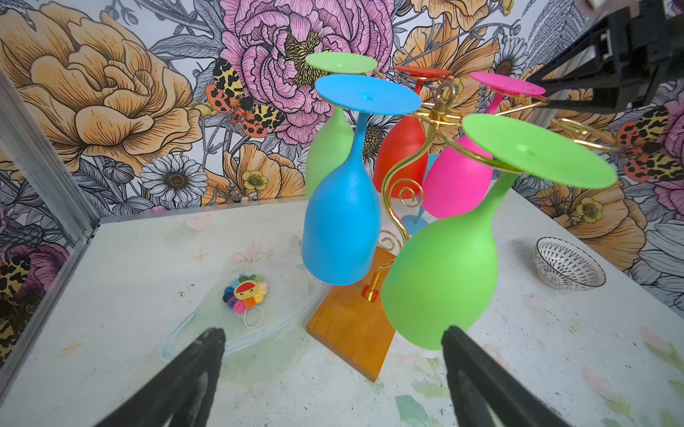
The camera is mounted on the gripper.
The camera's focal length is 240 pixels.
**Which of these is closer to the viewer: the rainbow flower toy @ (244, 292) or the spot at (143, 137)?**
rainbow flower toy @ (244, 292)

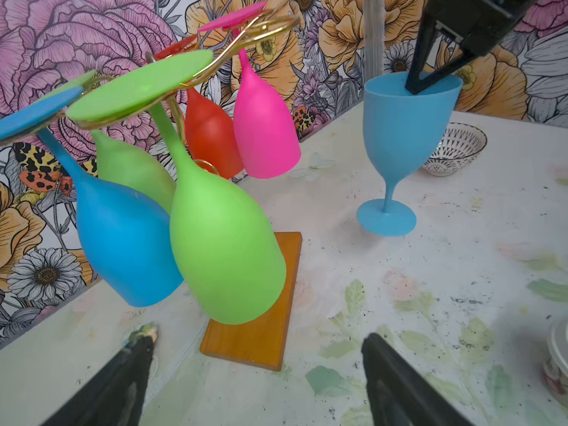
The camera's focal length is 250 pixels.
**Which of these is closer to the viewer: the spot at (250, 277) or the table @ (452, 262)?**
spot at (250, 277)

